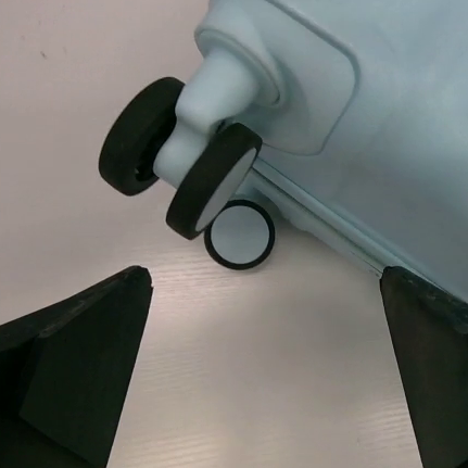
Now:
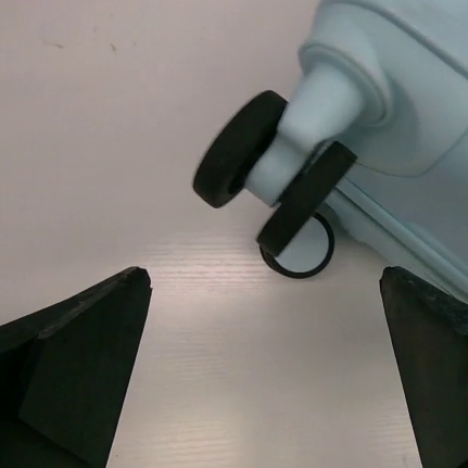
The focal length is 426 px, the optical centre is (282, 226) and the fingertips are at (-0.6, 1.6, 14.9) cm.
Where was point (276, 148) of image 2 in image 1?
[178, 131]
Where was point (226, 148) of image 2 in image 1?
[125, 133]
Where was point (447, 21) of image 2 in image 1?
[325, 2]
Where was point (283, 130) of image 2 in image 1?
[179, 112]
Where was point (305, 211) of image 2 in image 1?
[206, 189]
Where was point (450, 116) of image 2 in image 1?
[332, 91]
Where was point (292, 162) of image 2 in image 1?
[194, 144]
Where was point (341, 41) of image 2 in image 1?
[228, 24]
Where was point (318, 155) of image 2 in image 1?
[217, 136]
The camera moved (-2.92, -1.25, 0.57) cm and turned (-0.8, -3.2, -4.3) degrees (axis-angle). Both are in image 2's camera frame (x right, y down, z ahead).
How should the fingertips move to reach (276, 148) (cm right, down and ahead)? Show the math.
In image 1: (178, 131)
Lens distortion: small
Corrected for the turn = (178, 131) rotated by (0.8, 3.2, 4.3) degrees = (210, 119)
Shift in x = 210 - 276 = -66 px
Pixels from centre = 210 - 282 = -72 px
Depth = (focal length · move right - pixels from centre · move ahead) / shift = (426 · (-2.92) - (-72) · 0.57) / (-66) = (-1243.92 - (-41.04)) / (-66) = -1202.88 / (-66) = 18.2 cm
Right of the camera = (x - centre x) · depth / focal length = (276 - 282) · 18.2 / 426 = -0.3 cm
Down from the camera = (y - centre y) · depth / focal length = (148 - 226) · 18.2 / 426 = -3.3 cm
Offset = (right, down, depth) - fingertips = (-0.3, -3.3, 18.2) - (-0.6, 1.6, 14.9) = (0.3, -4.9, 3.3) cm
If I closed now, would that point be between the fingertips? no
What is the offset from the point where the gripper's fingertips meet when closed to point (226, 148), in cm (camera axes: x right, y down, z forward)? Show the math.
In image 1: (125, 133)
Lens distortion: small
Corrected for the turn = (125, 133) rotated by (0.8, 3.2, 4.3) degrees = (158, 118)
Shift in x = 158 - 226 = -68 px
Pixels from centre = 158 - 282 = -124 px
Depth = (focal length · move right - pixels from centre · move ahead) / shift = (426 · (-2.92) - (-124) · 0.57) / (-68) = (-1243.92 - (-70.68)) / (-68) = -1173.24 / (-68) = 17.3 cm
Right of the camera = (x - centre x) · depth / focal length = (226 - 282) · 17.3 / 426 = -2.3 cm
Down from the camera = (y - centre y) · depth / focal length = (148 - 226) · 17.3 / 426 = -3.2 cm
Offset = (right, down, depth) - fingertips = (-2.3, -3.2, 17.3) - (-0.6, 1.6, 14.9) = (-1.7, -4.8, 2.4) cm
If I closed now, would that point be between the fingertips? no
